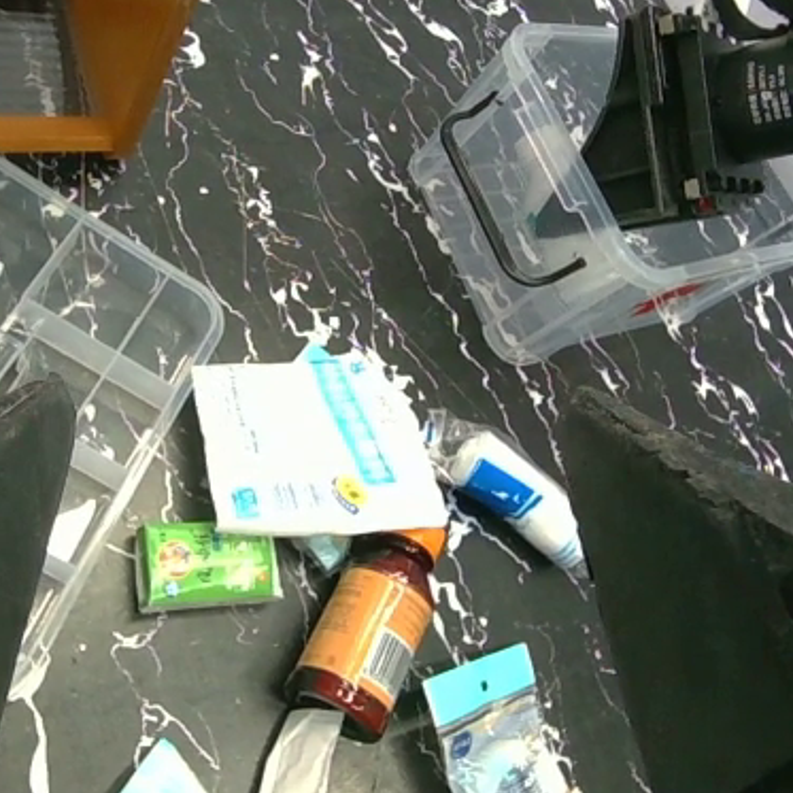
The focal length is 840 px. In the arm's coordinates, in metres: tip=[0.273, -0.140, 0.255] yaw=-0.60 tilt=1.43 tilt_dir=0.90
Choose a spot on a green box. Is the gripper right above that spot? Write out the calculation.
Green box: pixel (190, 566)
Spot straight below the gripper: (63, 615)
Gap right in the picture ≈ 0.048 m
Gap up in the picture ≈ 0.023 m
Picture right, in the arm's axes = (cos(yaw), sin(yaw)) = (cos(-0.60), sin(-0.60)) = (0.825, -0.565)
Picture up, in the arm's axes = (-sin(yaw), cos(yaw)) = (0.565, 0.825)
Move = gap right × picture right + gap up × picture up = 0.048 × (0.825, -0.565) + 0.023 × (0.565, 0.825) = (0.053, -0.008) m
Target = tip + move = (0.273, -0.140) + (0.053, -0.008) = (0.326, -0.148) m
Distance to move = √(0.053² + (-0.008)²) = 0.054 m
Lined up (within 0.02 m)? 0.054 ≥ 0.02, so no
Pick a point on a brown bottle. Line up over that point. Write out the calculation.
Brown bottle: pixel (377, 613)
Spot straight below the gripper: (63, 615)
Gap right in the picture ≈ 0.124 m
Gap up in the picture ≈ 0.008 m
Picture right, in the arm's axes = (cos(yaw), sin(yaw)) = (cos(-0.60), sin(-0.60)) = (0.825, -0.565)
Picture up, in the arm's axes = (-sin(yaw), cos(yaw)) = (0.565, 0.825)
Move = gap right × picture right + gap up × picture up = 0.124 × (0.825, -0.565) + 0.008 × (0.565, 0.825) = (0.107, -0.063) m
Target = tip + move = (0.273, -0.140) + (0.107, -0.063) = (0.380, -0.203) m
Distance to move = √(0.107² + (-0.063)²) = 0.124 m
Lined up before moving (within 0.02 m)? 0.124 ≥ 0.02, so no
